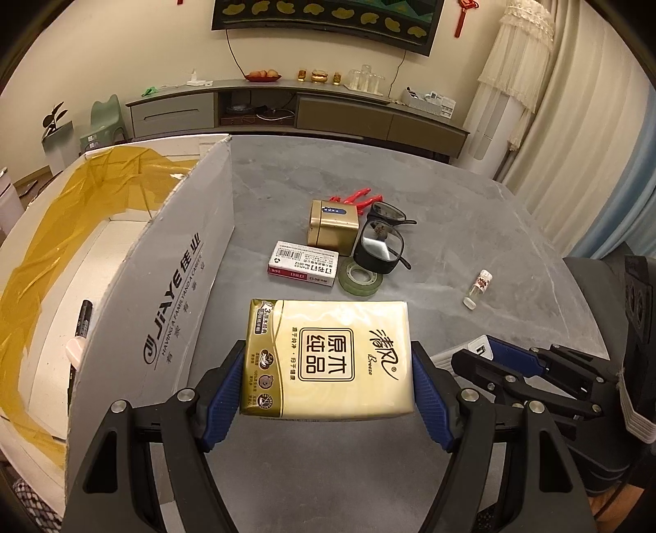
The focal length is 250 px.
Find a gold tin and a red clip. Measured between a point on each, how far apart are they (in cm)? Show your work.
Gold tin: pixel (333, 226), depth ≈ 25.3 cm
Red clip: pixel (356, 196), depth ≈ 35.4 cm
Offset across the image ≈ 7.6 cm
Depth offset = 35.4 - 25.3 = 10.1 cm
Straight-line distance = √(offset across the image² + depth offset²) = √(7.6² + 10.1²) = 12.6 cm
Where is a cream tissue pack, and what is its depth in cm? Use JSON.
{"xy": [328, 356], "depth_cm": 9.8}
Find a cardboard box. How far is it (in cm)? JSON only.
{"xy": [180, 262], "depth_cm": 15.1}
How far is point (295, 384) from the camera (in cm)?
9.1
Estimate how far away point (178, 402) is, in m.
0.066
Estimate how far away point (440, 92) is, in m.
1.391
